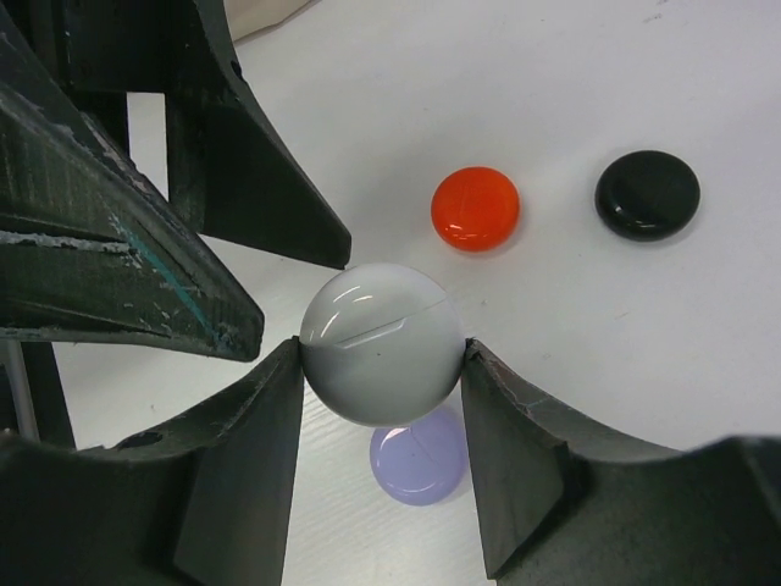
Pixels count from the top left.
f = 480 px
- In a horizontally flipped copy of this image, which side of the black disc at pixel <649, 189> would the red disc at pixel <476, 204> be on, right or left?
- Right.
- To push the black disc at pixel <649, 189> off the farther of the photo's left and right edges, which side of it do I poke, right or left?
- Right.
